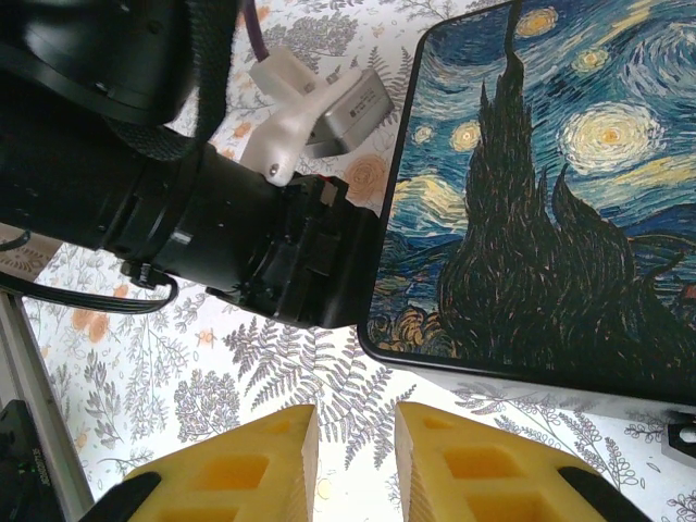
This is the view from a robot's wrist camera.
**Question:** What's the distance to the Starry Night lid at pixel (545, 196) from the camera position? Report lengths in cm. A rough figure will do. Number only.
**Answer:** 15

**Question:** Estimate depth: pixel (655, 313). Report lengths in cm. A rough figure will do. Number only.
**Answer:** 12

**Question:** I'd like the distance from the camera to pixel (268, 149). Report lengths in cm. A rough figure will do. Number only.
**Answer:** 19

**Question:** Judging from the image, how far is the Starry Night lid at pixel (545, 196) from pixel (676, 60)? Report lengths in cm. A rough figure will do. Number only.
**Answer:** 7

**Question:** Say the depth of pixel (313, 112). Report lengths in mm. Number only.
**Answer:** 190

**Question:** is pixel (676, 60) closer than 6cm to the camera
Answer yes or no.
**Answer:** no

